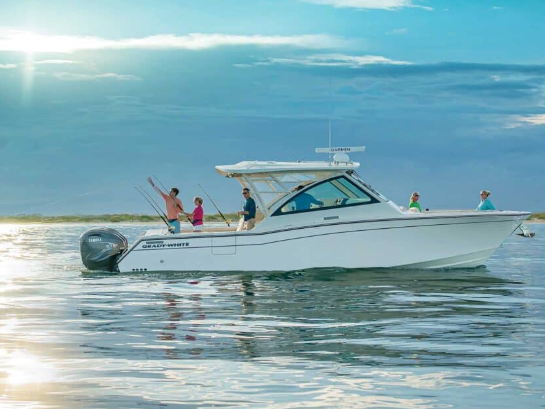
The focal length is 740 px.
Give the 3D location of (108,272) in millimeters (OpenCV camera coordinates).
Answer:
(-4448, 1844, 20226)

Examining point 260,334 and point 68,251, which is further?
point 68,251

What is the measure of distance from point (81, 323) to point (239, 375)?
4841 mm

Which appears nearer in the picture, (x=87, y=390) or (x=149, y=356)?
(x=87, y=390)

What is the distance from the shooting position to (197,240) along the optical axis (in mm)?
18920

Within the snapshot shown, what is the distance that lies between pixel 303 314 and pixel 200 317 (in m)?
1.70

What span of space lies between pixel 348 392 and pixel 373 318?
16.7ft

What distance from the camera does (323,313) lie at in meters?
12.5

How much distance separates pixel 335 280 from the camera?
1753 cm

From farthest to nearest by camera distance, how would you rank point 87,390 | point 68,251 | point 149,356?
point 68,251
point 149,356
point 87,390

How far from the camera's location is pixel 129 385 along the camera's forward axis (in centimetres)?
728

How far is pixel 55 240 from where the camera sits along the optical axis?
44314mm

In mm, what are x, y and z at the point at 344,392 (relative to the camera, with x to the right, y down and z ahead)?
(665, 1748, 6867)

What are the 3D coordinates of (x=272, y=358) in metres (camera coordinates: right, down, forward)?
(0.00, 1.78, 8.59)

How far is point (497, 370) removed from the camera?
7.81 m

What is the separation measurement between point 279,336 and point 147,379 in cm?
294

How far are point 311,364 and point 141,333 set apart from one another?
11.2 ft

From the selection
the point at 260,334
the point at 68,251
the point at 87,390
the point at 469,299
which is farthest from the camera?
the point at 68,251

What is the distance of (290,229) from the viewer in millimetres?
18510

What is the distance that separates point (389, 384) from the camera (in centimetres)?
719

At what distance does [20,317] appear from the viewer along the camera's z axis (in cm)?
1251

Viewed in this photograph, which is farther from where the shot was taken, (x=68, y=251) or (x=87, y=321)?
(x=68, y=251)

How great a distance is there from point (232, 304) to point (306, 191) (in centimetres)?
586
